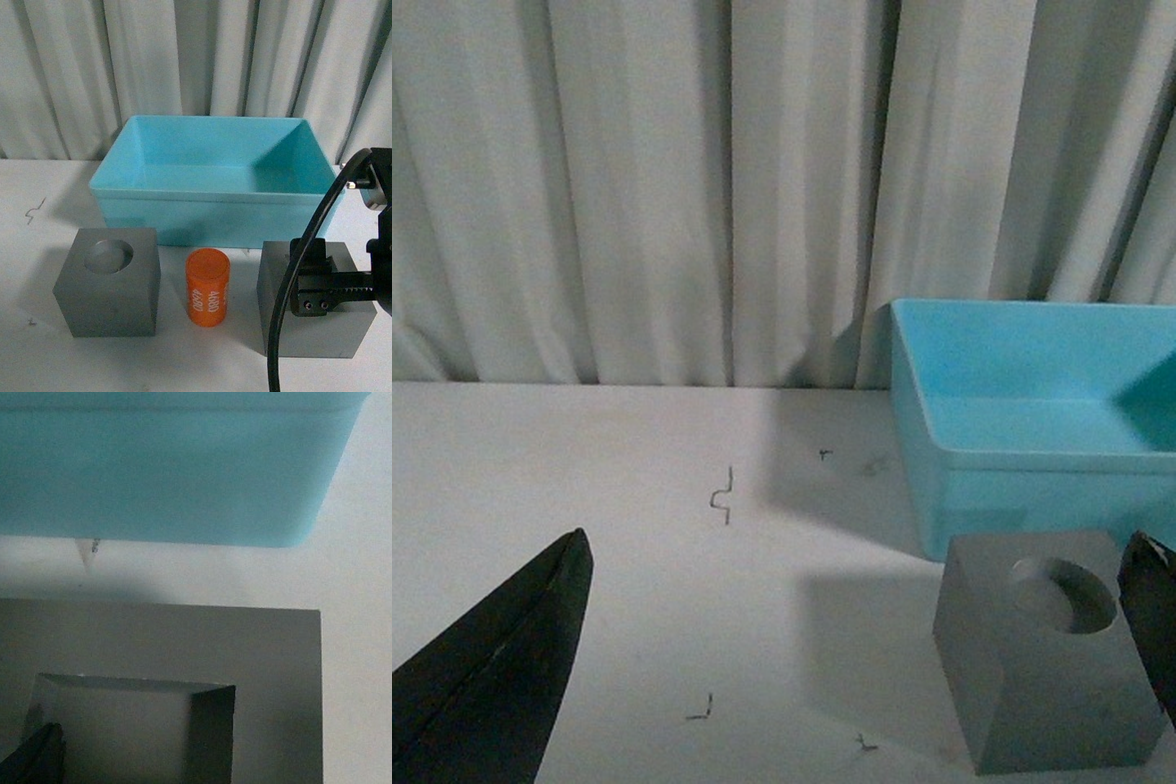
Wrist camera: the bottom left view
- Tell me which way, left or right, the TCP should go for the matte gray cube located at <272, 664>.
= right
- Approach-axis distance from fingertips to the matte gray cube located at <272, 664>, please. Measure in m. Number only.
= 0.012
